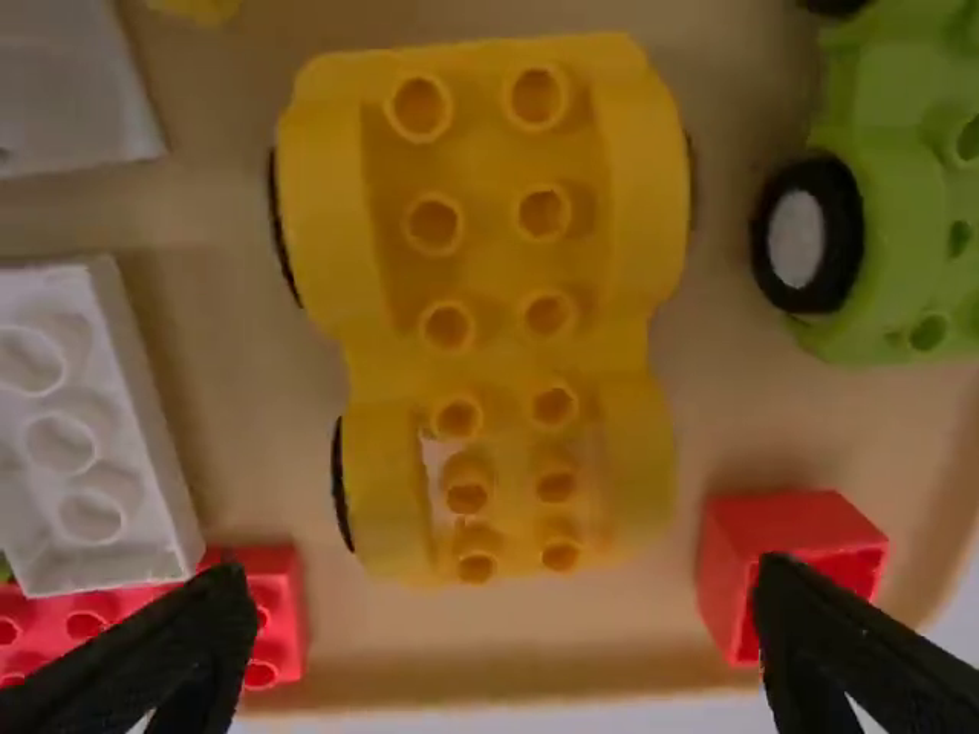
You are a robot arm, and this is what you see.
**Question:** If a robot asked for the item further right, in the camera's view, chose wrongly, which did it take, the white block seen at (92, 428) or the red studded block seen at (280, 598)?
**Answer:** the white block

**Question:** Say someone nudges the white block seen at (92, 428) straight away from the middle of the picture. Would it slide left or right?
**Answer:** left

